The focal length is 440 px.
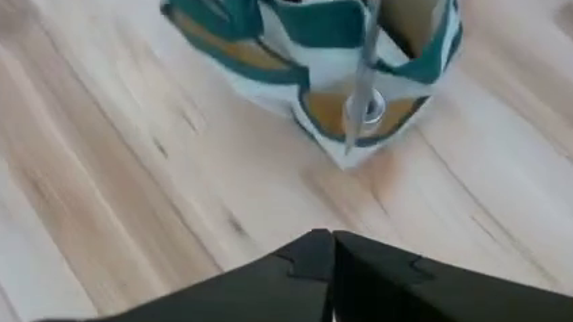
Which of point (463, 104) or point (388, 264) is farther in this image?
point (463, 104)

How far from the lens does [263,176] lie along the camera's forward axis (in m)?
0.289

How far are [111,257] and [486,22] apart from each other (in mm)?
298

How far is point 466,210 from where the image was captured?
0.269 metres

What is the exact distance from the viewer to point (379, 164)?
28.3 cm

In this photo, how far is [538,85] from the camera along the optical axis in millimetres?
286

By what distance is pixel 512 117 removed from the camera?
0.282 m

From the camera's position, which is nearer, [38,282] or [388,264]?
[388,264]

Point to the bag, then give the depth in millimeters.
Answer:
(279, 34), 174 millimeters

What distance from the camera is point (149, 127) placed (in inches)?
12.11

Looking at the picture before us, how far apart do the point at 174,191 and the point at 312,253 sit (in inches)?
9.01

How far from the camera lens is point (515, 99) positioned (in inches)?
11.23

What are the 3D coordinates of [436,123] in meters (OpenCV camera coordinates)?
(0.098, -0.024, 0.287)

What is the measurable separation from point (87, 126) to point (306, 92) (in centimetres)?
19.3

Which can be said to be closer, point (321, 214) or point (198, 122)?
point (321, 214)

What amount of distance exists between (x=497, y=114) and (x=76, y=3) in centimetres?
31.9

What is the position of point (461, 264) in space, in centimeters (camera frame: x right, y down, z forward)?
(10.5, 6.2, 26.0)

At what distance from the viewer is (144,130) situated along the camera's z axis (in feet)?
1.009
